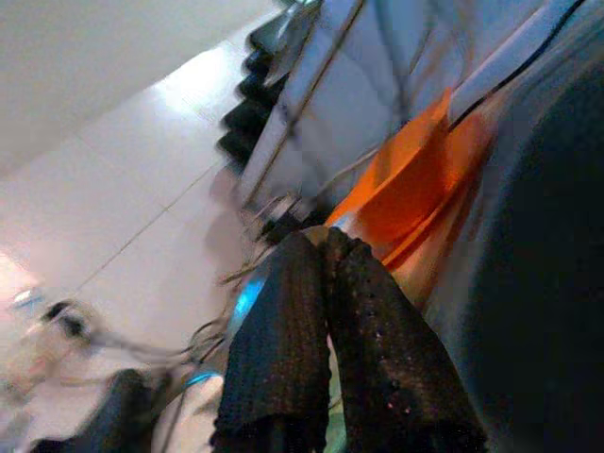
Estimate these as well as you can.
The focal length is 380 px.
(1) Work out how far the surface at [50, 221] is from the camera's viewpoint. Report lengths in metres. Round it.
Solution: 0.79
(2) What is the distance between the orange bowl at [425, 189] and the surface at [392, 61], measured point to point (metres)? Round it.
Solution: 0.23
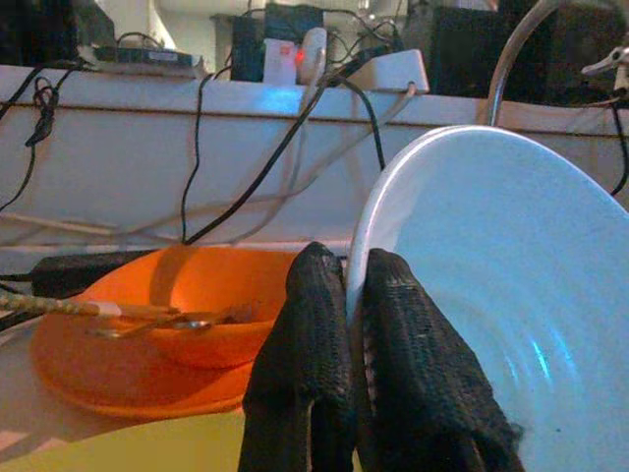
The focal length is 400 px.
(3) Work out how far the surface at [193, 265] is from the camera's viewpoint. Report lengths in metres. Round it.
Solution: 0.38
(4) What is the distance between the orange bowl at [211, 307] and the orange plate at [118, 374], measured point to point (metres)? Round it.
Solution: 0.12
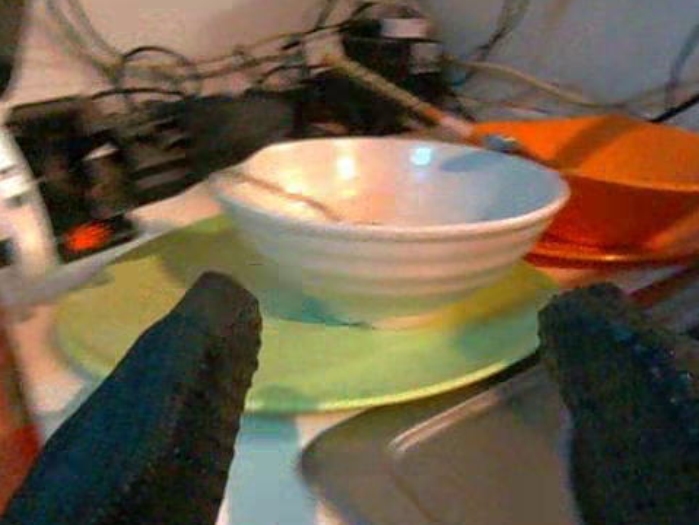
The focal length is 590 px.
(5) Work out how far the surface at [575, 279] is from the camera's viewpoint. Report lengths in metres. Round it.
Solution: 0.33
(6) What is the distance between the surface at [636, 101] and the surface at [575, 279], measured point to point (metres)? Round it.
Solution: 0.28
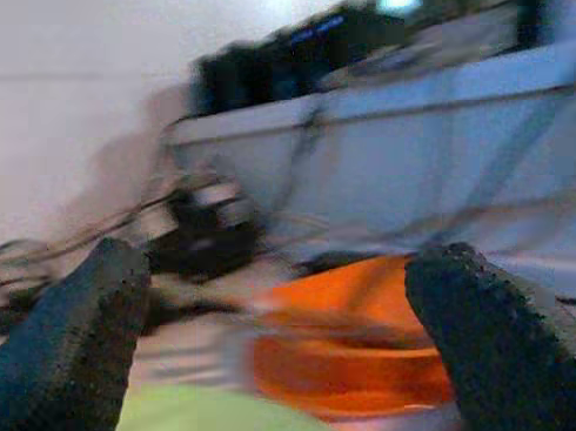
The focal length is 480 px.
(7) Work out how far the surface at [314, 168] is from the camera's viewpoint. Report lengths in metres. Round it.
Solution: 0.63
(8) What is the distance between the surface at [314, 168] and the surface at [119, 361], measured point to point (metres)? Round it.
Solution: 0.56
